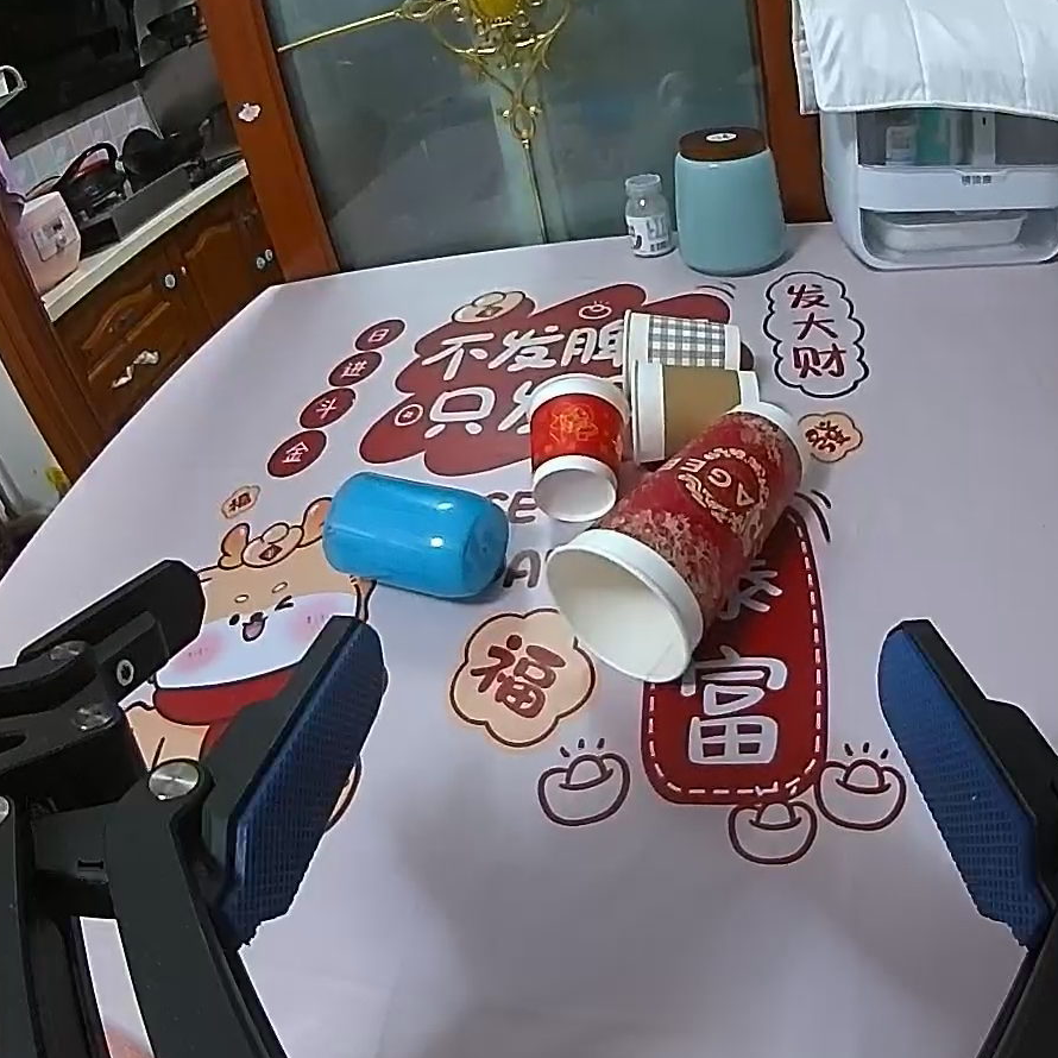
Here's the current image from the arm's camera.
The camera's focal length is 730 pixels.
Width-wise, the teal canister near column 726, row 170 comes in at 4.2 in.
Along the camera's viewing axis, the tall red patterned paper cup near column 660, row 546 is 13.5 in out.
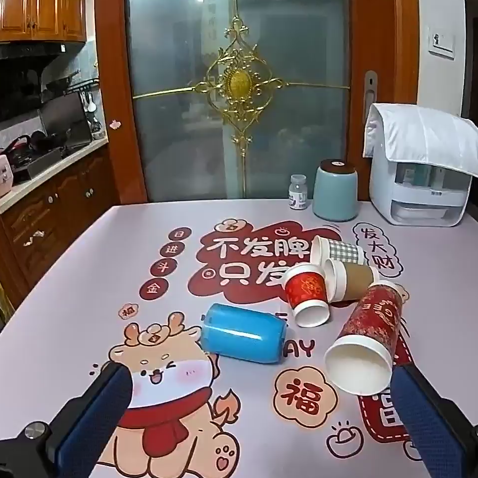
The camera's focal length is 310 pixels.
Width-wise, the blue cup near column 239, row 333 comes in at 2.7 in.
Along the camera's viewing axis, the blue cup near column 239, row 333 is 15.4 in out.
